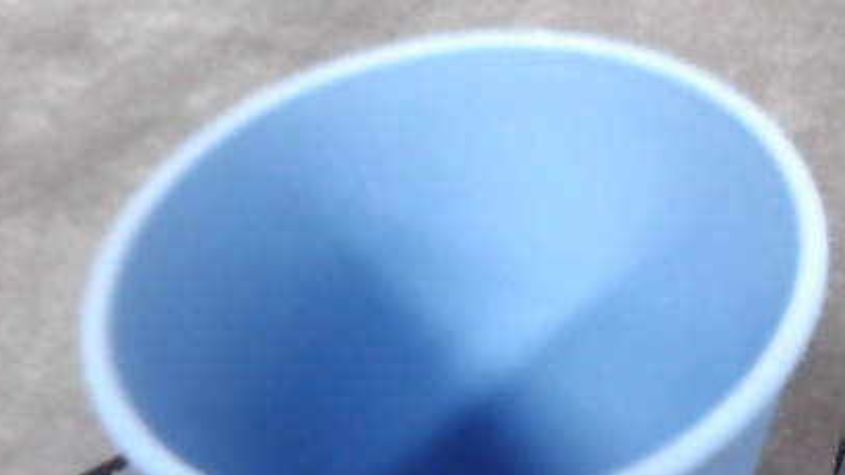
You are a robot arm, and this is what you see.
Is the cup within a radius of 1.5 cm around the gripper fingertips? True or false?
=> False.
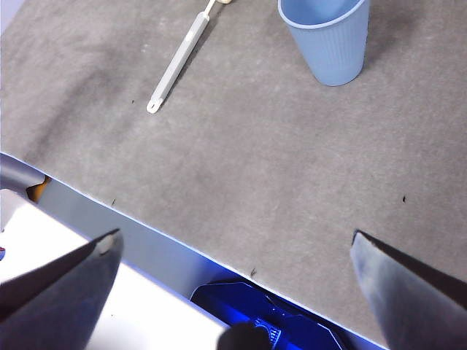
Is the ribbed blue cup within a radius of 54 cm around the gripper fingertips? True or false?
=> True.
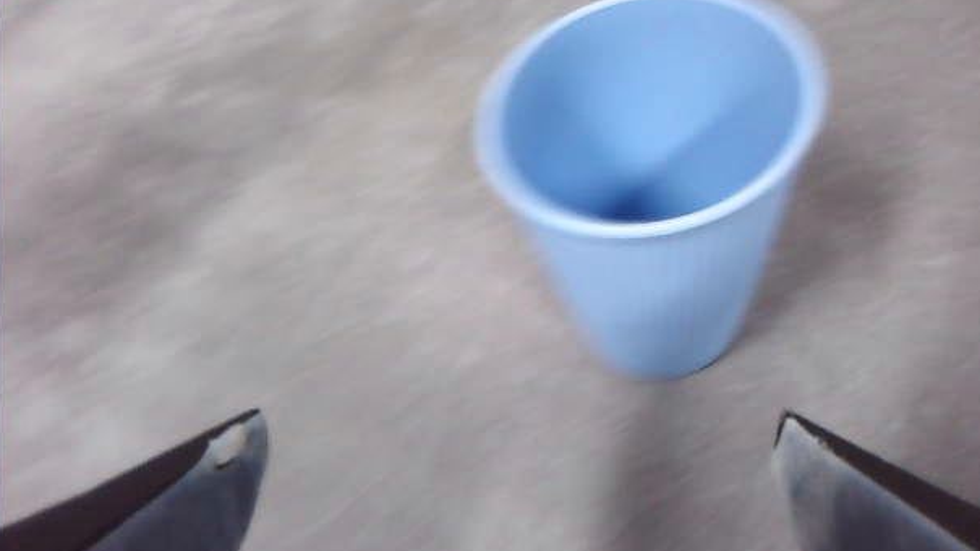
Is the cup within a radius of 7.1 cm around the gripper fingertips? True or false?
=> False.
